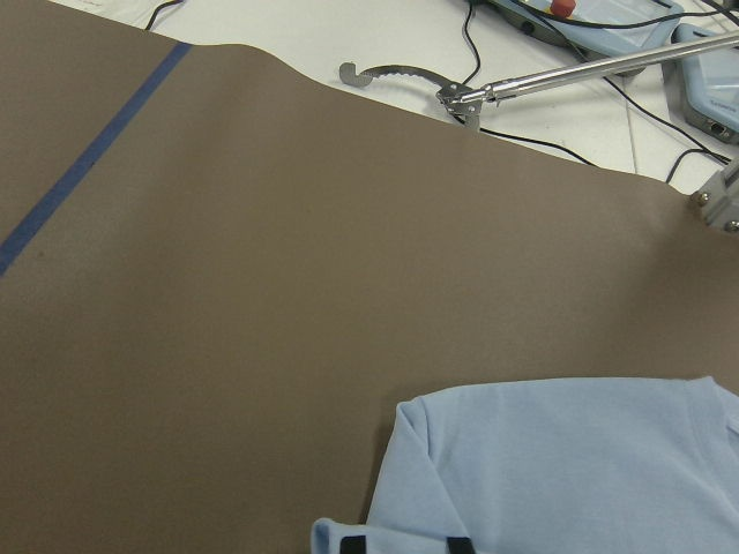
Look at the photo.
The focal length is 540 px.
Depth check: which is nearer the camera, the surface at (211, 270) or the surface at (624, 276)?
The surface at (211, 270)
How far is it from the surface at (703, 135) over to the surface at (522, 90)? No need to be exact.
About 25cm
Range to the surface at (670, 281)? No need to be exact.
About 32cm
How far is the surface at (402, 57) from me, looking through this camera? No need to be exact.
About 61cm
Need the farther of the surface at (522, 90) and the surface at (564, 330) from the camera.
The surface at (522, 90)
